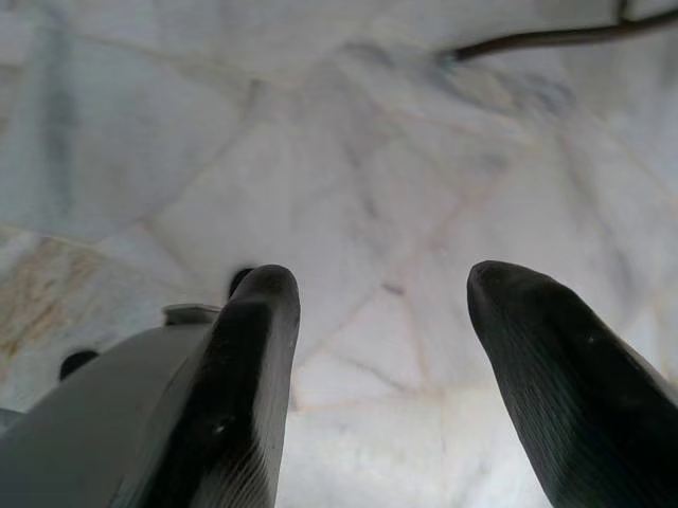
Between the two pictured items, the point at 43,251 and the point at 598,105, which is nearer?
the point at 43,251

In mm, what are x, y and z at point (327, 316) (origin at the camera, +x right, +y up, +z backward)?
(-16, -105, -653)

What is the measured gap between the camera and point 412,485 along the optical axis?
2.151 ft

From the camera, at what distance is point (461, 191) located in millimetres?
679

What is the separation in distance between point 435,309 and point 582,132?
18.47 inches

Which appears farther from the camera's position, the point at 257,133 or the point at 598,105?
the point at 598,105

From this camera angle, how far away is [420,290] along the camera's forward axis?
66.3 cm

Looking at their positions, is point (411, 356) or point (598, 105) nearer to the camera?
point (411, 356)

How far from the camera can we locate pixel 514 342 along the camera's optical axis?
7.7 centimetres

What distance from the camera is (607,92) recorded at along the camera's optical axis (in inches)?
32.77

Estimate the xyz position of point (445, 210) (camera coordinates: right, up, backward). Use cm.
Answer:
(16.9, 6.1, -67.2)

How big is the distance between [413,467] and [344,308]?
0.27 meters

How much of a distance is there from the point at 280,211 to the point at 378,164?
6.68 inches

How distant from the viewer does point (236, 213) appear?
0.65m

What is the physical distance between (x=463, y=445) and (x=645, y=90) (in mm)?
769

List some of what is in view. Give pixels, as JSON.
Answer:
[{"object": "dark bench leg", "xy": [551, 40]}]

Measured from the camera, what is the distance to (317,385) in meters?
0.65

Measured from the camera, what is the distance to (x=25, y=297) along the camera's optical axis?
632 mm
